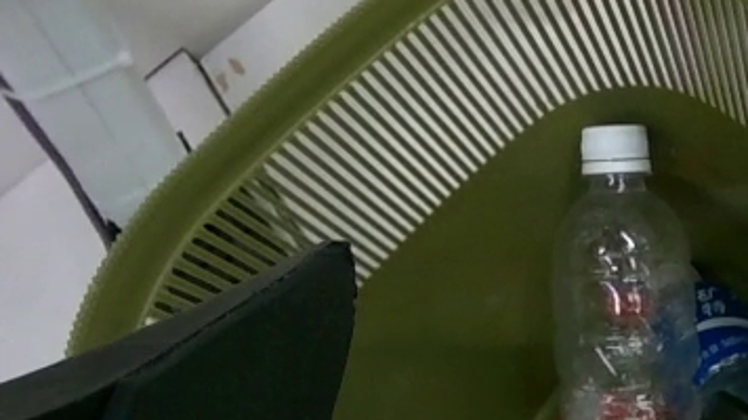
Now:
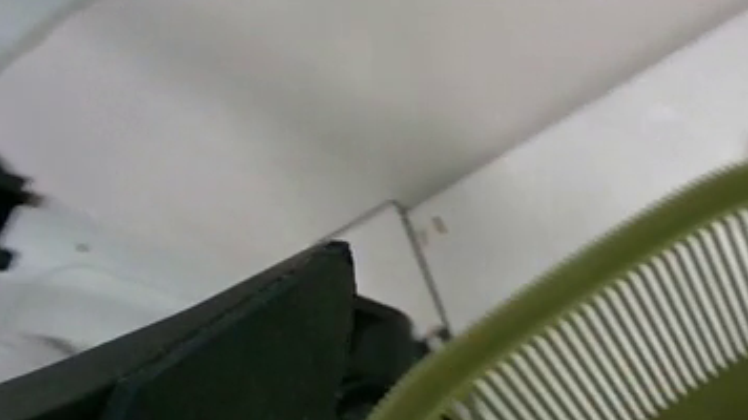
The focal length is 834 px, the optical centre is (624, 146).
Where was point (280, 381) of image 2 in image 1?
on the gripper
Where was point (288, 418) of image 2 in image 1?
on the gripper
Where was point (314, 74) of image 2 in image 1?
out of view
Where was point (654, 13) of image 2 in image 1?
out of view
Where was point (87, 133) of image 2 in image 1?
out of view
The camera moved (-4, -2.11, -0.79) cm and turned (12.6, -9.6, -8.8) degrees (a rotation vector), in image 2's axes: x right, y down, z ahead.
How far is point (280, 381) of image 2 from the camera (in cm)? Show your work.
Same point in image 1: it moves with the camera, so can't triangulate
Estimated depth ~ 11.6 cm
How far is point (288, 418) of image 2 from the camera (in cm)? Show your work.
Same point in image 1: it moves with the camera, so can't triangulate
Estimated depth ~ 11.9 cm
